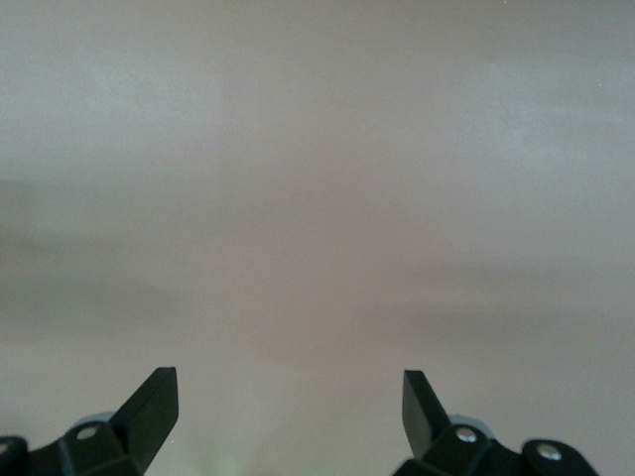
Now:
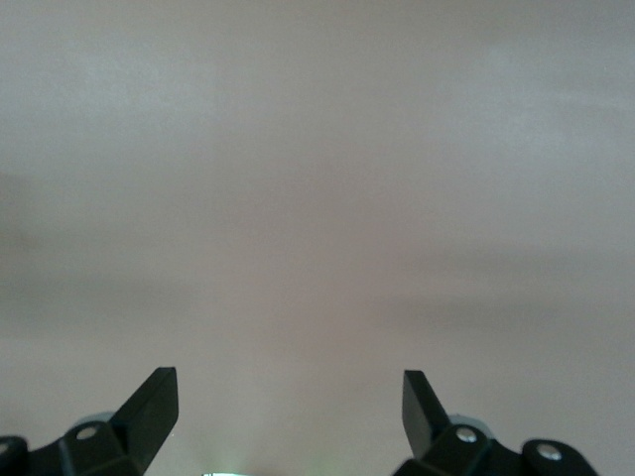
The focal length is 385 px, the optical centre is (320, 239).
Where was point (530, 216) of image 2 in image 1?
[528, 227]
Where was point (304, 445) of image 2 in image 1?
[303, 453]
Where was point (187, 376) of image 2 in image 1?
[186, 381]
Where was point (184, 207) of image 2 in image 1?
[188, 214]
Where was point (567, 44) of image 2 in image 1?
[563, 60]
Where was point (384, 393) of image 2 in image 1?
[384, 400]
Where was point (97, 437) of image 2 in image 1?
on the gripper
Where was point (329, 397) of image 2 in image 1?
[329, 404]
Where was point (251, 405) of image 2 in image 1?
[251, 411]
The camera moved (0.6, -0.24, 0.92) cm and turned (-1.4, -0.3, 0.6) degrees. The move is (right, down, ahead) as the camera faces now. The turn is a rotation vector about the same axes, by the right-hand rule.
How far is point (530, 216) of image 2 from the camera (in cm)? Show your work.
Match in image 1: (528, 227)
Lens distortion: small
Corrected for the turn = (528, 227) rotated by (1.4, 0.3, -0.6) degrees = (531, 215)
Shift in x = 531 - 530 = 1 px, too small to triangulate
Estimated depth ≈ 54.3 cm
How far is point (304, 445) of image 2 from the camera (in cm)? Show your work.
Match in image 1: (303, 453)
Lens distortion: small
Corrected for the turn = (303, 453) rotated by (1.4, 0.3, -0.6) degrees = (307, 441)
Shift in y = 441 - 445 = -4 px, too small to triangulate
Estimated depth ≈ 62.4 cm
